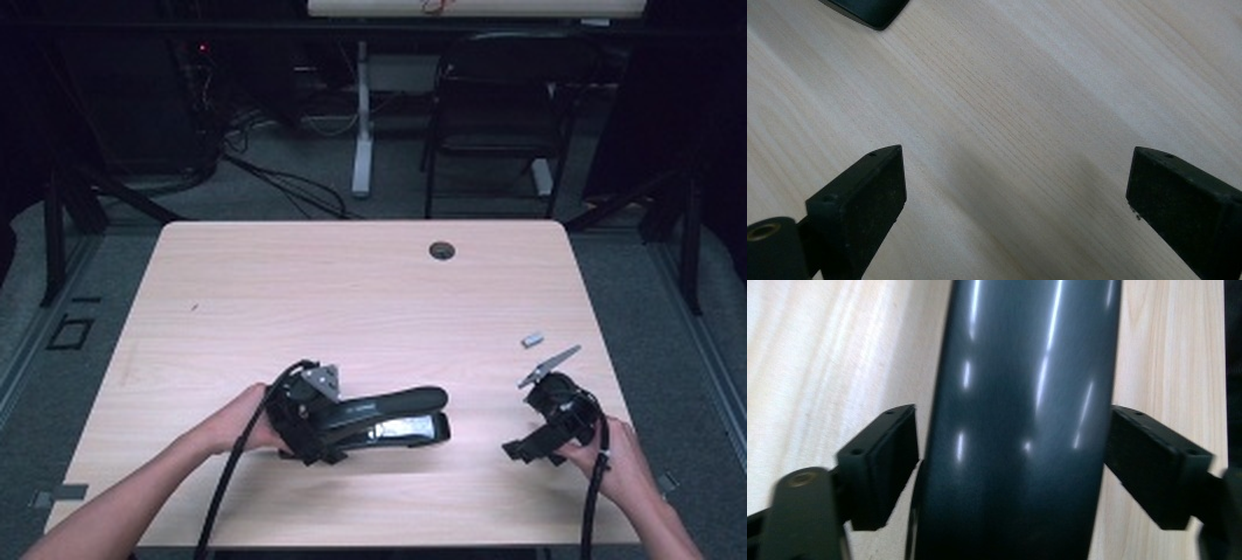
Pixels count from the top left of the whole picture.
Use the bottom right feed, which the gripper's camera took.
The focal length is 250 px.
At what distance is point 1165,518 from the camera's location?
73 mm

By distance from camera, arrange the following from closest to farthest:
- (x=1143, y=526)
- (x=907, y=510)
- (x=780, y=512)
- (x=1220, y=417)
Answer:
(x=780, y=512) < (x=907, y=510) < (x=1143, y=526) < (x=1220, y=417)

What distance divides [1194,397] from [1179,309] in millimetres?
60

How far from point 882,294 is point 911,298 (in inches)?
0.57

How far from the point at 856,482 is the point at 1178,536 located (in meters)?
0.16

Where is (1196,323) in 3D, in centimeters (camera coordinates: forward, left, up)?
(16.5, -13.2, 6.3)

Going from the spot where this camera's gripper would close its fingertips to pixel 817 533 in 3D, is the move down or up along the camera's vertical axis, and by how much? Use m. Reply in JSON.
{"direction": "down", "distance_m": 0.020}

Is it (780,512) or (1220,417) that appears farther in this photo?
(1220,417)

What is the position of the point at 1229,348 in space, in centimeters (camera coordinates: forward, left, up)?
(16.5, -15.4, 4.7)

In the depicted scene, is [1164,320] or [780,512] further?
[1164,320]

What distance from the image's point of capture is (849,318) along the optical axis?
12.8cm

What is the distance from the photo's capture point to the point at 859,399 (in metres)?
0.12

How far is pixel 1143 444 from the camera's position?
0.261 feet

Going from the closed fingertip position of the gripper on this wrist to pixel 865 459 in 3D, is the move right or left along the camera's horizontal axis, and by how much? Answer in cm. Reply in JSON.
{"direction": "left", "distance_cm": 4.3}

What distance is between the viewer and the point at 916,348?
5.13 inches

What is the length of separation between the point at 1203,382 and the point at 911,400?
175 mm

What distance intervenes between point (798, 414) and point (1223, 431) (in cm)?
23.1

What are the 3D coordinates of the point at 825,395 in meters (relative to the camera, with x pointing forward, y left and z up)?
(0.118, 0.079, 0.012)

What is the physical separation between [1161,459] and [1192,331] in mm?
139

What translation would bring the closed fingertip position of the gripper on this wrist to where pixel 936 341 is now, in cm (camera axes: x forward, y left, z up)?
(2.1, 4.0, 4.3)

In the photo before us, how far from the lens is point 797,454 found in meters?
0.11

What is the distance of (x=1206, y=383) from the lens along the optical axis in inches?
6.18

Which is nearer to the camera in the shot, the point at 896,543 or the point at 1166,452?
the point at 1166,452

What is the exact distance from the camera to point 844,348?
124 mm

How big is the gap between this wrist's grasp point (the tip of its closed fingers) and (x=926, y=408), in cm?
4.6

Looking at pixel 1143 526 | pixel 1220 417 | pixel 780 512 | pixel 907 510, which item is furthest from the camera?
pixel 1220 417

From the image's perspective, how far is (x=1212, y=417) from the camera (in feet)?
0.50
